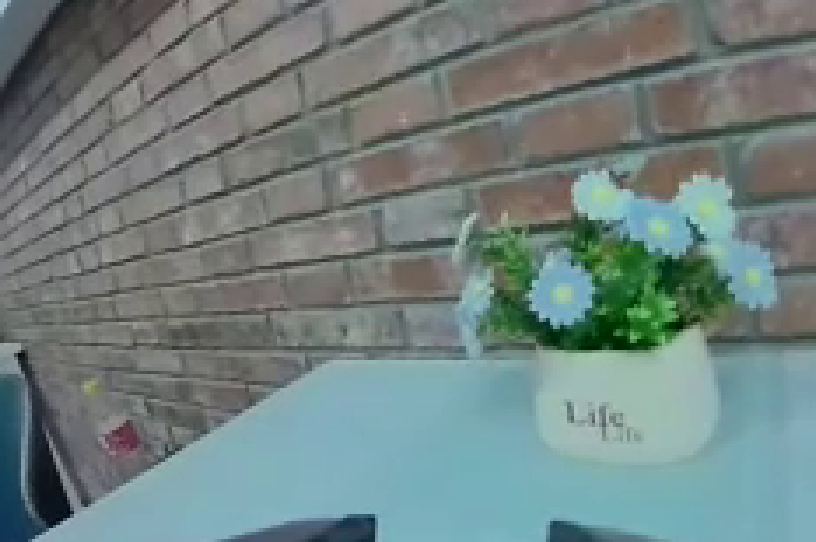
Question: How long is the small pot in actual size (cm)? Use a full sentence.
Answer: A ruler laid along the small pot would read about 11.4 cm.

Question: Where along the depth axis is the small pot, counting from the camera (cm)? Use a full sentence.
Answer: The small pot has a depth from the camera of 29.8 cm.

